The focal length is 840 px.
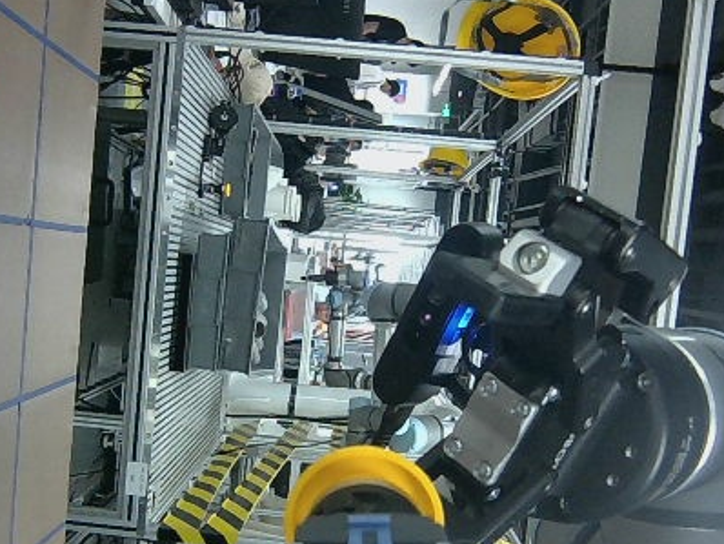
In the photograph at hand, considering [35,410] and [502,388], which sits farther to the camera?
[35,410]

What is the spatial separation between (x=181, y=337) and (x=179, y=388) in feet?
0.527

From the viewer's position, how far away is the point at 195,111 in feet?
6.963

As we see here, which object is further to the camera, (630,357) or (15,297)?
(15,297)

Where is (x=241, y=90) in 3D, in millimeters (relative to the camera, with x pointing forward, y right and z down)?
(2544, -363, -542)

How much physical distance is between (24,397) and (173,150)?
930 mm

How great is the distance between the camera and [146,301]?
1858 mm

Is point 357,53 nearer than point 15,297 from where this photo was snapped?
No

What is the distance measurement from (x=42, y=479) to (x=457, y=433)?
111.1 cm

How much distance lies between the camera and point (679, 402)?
0.305 meters

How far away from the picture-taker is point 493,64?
1803 mm

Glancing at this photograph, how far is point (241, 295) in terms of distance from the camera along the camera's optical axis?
2.147 metres

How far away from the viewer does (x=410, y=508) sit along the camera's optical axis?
0.196m

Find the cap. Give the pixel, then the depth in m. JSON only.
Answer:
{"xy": [364, 488], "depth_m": 0.200}

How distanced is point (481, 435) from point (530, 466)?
1.9 cm

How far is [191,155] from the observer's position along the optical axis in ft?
6.955

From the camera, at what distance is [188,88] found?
2031mm

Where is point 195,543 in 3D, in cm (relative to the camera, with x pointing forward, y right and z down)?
(222.8, -45.2, 73.7)
